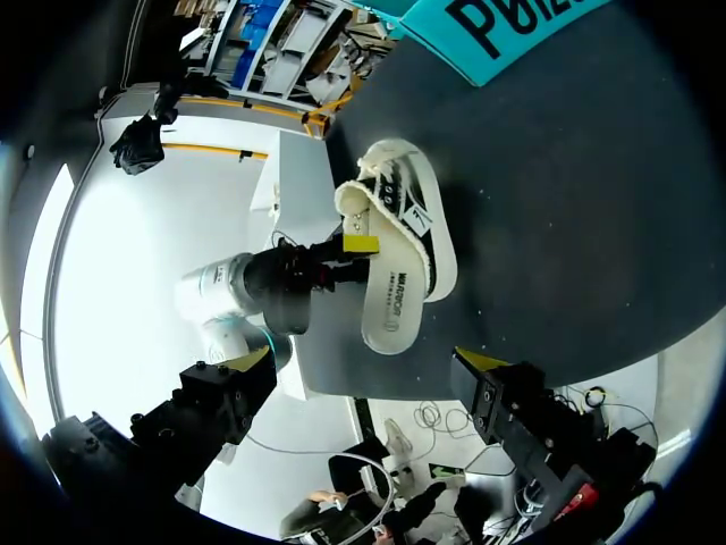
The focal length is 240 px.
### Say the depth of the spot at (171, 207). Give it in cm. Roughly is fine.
It's roughly 129 cm from the lens.

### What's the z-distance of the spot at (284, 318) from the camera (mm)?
267 mm.

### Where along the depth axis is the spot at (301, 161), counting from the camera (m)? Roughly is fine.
That's 0.53 m.

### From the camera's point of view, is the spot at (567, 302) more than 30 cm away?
nope

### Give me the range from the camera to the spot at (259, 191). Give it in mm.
That's 715 mm.

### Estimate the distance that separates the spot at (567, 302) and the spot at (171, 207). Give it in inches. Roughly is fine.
~80 in

